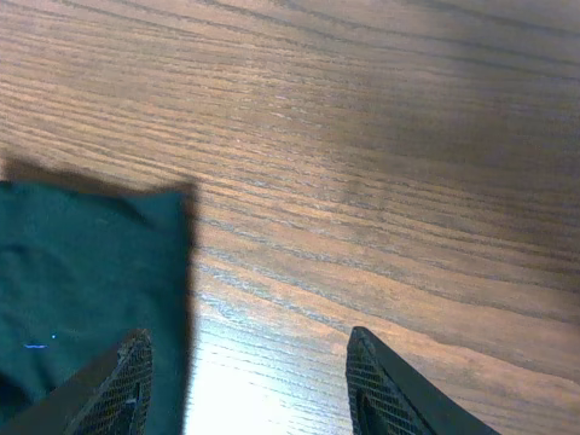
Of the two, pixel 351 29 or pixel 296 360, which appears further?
pixel 351 29

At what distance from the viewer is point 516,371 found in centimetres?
23.7

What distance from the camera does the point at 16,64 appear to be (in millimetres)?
281

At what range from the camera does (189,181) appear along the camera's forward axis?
0.261 meters

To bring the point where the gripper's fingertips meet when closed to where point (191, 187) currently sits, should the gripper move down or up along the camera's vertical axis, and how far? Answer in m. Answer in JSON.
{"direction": "up", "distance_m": 0.054}

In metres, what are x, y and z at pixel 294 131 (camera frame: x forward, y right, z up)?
(0.263, 0.002, 0.058)

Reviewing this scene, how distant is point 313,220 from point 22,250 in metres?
0.205

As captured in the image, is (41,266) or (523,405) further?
(41,266)

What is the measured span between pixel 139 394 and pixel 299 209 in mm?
183

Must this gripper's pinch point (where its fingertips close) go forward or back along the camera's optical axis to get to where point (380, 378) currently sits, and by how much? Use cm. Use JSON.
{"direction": "back", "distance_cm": 1.9}

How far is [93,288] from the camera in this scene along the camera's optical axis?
254mm

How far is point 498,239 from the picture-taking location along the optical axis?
0.247m

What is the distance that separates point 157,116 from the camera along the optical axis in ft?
0.882

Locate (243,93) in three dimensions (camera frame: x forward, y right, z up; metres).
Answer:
(0.268, -0.033, 0.085)

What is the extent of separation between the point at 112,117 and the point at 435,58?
0.734ft

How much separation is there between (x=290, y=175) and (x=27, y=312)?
205 mm

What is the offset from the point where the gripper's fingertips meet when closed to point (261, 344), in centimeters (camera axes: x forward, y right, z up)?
(15.1, -0.8, -4.5)

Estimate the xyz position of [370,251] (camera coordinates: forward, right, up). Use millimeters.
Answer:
(250, 49, -21)

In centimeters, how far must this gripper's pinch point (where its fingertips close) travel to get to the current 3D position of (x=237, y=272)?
15.9

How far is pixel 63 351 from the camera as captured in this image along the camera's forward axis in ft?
0.821

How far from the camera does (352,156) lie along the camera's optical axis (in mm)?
258

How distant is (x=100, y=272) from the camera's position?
25.5 centimetres

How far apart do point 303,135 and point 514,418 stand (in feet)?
0.674

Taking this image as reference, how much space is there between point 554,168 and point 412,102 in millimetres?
92
